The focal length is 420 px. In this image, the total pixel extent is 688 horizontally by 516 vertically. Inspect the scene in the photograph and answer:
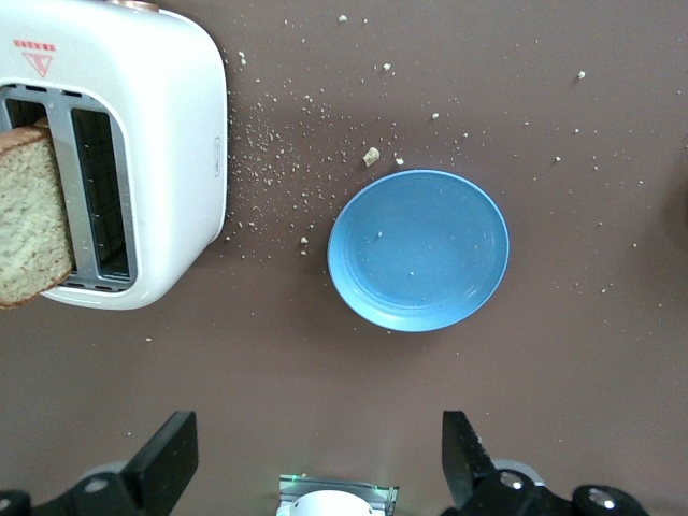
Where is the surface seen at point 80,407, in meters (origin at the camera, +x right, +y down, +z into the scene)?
(-0.400, 0.217, 0.617)

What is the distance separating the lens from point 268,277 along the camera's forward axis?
504 mm

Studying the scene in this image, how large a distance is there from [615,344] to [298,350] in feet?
1.353

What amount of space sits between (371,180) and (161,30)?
0.231 meters

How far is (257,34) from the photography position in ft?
1.262

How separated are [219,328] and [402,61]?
1.252 ft

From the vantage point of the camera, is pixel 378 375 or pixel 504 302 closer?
pixel 504 302

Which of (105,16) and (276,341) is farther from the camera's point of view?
(276,341)

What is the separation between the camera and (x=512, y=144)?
42.3cm

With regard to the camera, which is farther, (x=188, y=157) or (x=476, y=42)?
(x=476, y=42)

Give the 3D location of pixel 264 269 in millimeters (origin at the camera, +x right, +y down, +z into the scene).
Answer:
(-99, 8, 499)

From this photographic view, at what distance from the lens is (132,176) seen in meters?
0.283

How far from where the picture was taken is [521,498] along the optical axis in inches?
3.80

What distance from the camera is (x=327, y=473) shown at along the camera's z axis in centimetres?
66.7

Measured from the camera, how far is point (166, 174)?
0.298 metres

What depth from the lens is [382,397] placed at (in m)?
0.587

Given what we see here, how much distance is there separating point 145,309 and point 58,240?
9.42 inches
